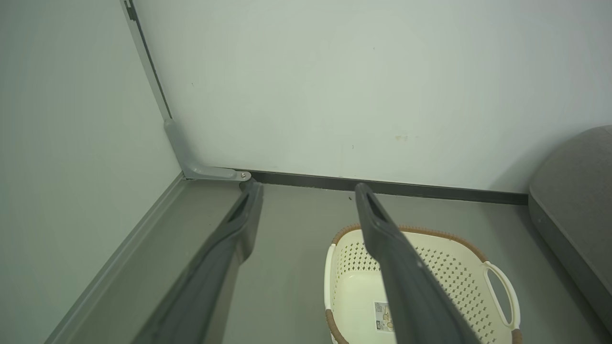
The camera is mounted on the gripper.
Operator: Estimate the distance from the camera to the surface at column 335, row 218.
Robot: 663 mm
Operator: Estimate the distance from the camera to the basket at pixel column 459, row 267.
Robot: 457 mm
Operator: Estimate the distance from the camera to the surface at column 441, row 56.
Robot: 486 mm
